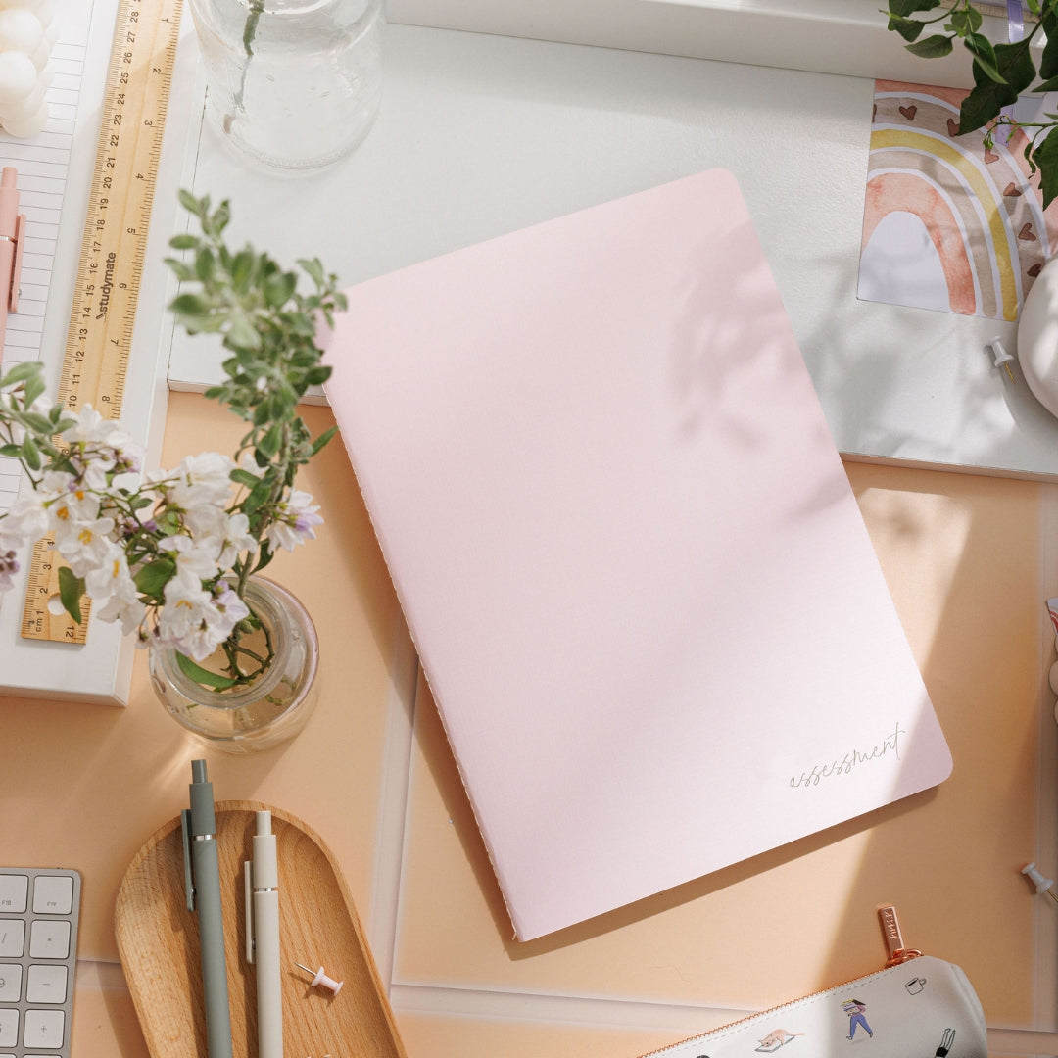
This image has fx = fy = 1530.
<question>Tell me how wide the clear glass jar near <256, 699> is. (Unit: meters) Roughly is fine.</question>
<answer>About 0.07m.</answer>
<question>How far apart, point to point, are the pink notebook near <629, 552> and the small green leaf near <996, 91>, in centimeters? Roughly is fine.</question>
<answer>About 26cm.</answer>
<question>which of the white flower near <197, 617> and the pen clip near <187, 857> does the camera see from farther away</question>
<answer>The pen clip.</answer>
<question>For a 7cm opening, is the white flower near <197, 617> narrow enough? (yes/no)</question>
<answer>Yes.</answer>
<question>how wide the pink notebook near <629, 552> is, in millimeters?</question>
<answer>About 209mm.</answer>
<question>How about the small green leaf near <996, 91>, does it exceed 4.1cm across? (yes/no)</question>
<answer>No.</answer>
